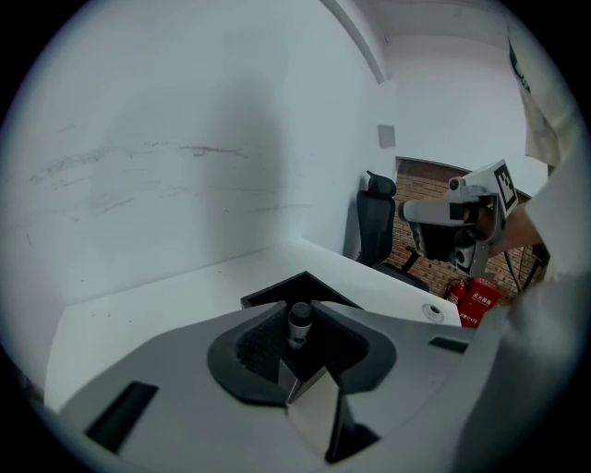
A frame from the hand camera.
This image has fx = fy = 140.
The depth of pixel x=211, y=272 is 31 centimetres.
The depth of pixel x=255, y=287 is 29 centimetres.
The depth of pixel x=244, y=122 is 28 centimetres.
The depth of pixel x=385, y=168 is 113 centimetres.
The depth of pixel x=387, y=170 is 112 centimetres.
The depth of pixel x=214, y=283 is 27 centimetres.
